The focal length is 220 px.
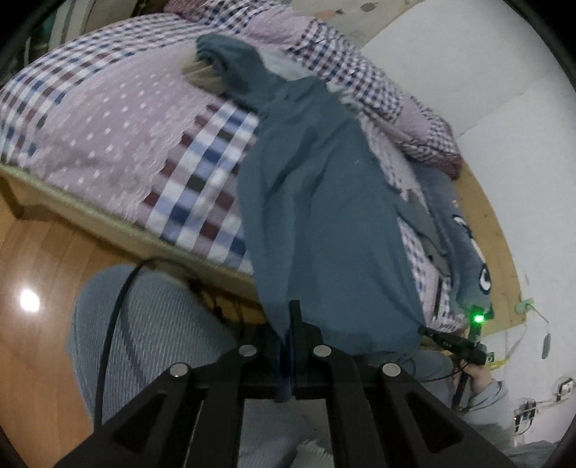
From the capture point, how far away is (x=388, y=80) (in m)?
0.861

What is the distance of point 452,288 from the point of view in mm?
731

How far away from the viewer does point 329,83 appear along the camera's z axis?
619 mm

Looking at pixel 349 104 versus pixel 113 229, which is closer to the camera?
pixel 113 229

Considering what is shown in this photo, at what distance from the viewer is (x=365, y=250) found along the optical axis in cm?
42.1

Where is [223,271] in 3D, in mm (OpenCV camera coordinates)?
(-90, 32, 321)

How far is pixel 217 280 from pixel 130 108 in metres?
0.320

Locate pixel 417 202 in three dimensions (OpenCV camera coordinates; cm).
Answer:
(56.4, -20.2, 80.4)

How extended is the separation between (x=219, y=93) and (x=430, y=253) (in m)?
0.786

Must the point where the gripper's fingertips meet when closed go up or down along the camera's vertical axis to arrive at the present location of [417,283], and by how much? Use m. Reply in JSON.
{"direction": "down", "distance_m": 0.063}

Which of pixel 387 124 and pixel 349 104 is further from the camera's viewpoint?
pixel 387 124

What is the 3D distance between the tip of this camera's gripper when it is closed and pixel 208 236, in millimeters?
207

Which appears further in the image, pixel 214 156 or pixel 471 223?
pixel 471 223

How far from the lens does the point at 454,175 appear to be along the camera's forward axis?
45.13 inches

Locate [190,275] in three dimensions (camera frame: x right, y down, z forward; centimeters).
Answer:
(-16.1, 4.4, 35.9)

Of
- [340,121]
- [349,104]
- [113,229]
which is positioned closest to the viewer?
[113,229]

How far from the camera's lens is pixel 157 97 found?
254 mm

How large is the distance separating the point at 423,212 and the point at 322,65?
819mm

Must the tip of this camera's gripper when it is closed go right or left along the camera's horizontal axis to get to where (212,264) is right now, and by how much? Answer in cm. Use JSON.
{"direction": "left", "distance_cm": 10.3}

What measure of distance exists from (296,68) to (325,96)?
13.6 cm

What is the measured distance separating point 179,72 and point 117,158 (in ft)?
0.767

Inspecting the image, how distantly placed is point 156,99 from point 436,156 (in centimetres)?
145.0

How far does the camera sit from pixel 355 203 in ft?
1.487

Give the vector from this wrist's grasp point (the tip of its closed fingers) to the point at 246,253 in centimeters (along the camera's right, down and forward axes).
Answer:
(-5.5, -2.8, 19.7)

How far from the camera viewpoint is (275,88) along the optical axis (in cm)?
40.9

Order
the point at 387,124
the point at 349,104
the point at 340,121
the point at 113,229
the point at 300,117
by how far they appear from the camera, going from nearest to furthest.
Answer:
the point at 113,229 → the point at 300,117 → the point at 340,121 → the point at 349,104 → the point at 387,124

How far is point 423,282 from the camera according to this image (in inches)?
23.12
